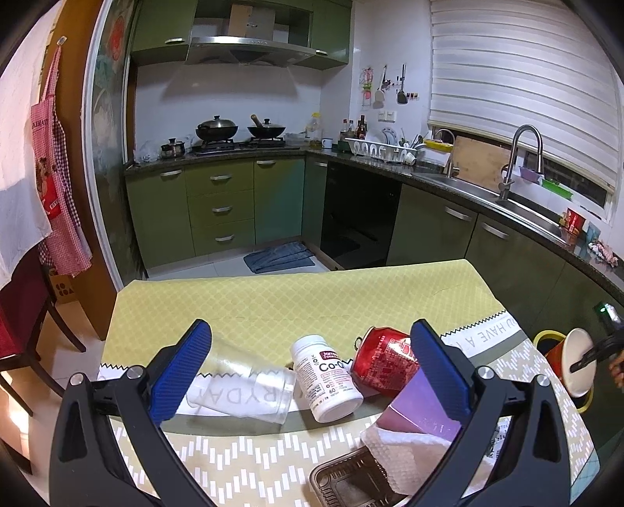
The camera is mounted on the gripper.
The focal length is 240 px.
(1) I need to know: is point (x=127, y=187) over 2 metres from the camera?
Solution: no
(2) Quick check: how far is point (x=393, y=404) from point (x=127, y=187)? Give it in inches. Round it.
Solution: 63 inches
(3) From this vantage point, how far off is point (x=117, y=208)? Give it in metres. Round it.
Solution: 0.97 metres
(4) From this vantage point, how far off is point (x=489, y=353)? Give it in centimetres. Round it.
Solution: 24 centimetres
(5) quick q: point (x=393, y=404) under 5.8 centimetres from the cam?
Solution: no
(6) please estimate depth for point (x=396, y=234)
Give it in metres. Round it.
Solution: 1.14 metres
